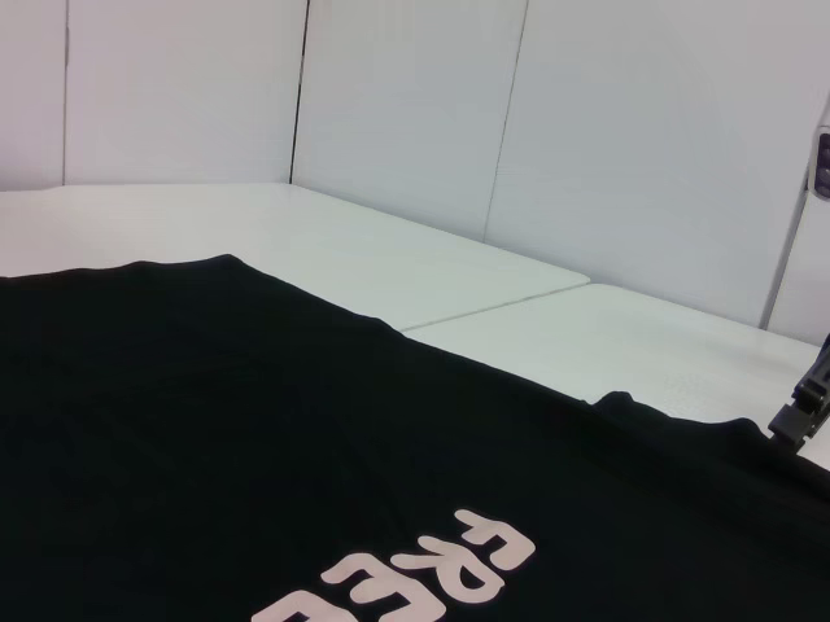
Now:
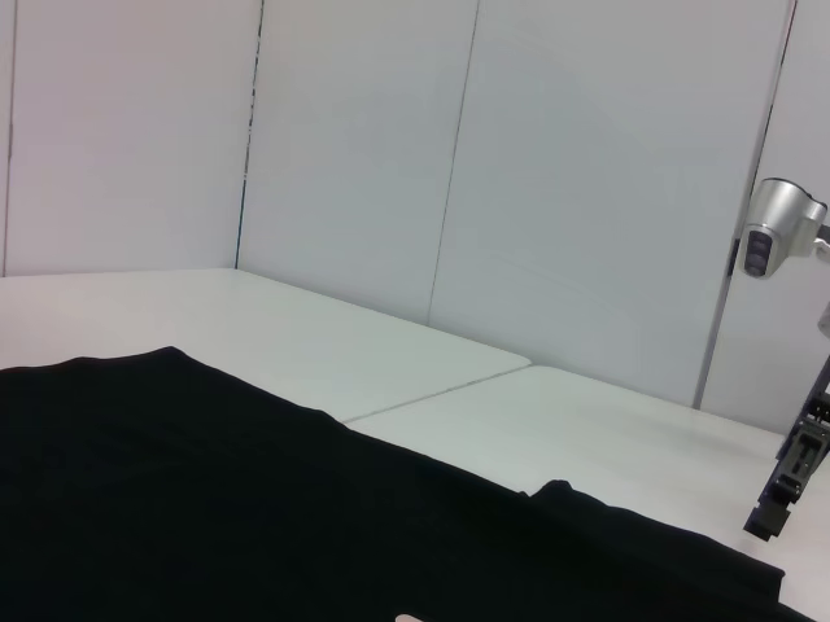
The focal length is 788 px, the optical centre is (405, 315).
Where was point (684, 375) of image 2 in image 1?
[751, 294]
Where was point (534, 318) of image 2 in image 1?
[595, 235]
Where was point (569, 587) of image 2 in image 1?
[632, 491]
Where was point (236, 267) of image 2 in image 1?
[291, 183]
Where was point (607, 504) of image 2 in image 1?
[669, 415]
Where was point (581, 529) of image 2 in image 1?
[644, 436]
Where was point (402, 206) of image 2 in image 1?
[460, 118]
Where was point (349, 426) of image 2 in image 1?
[407, 335]
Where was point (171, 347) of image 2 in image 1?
[229, 255]
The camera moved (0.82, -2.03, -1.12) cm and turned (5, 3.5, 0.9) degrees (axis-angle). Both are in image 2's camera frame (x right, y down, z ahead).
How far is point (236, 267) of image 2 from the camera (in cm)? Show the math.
In image 1: (291, 183)
Lens distortion: small
Without the rotation = (291, 183) rotated by (-5, -3.5, -0.9) degrees = (241, 254)
Parallax in y = 254 - 267 = -13 px
Pixels from centre = 254 - 315 = -61 px
Depth = (focal length * move down - pixels from centre * move ahead) / parallax = (788 * (-2.03) - (-61) * (-1.12)) / (-13) = (-1599.64 - 68.32) / (-13) = -1667.96 / (-13) = 128.3 cm
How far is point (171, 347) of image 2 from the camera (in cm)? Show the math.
In image 1: (229, 255)
Lens distortion: small
Without the rotation = (229, 255) rotated by (-5, -3.5, -0.9) degrees = (178, 327)
Parallax in y = 327 - 347 = -20 px
Pixels from centre = 327 - 315 = 12 px
Depth = (focal length * move down - pixels from centre * move ahead) / parallax = (788 * (-2.03) - 12 * (-1.12)) / (-20) = (-1599.64 - (-13.44)) / (-20) = -1586.2 / (-20) = 79.3 cm
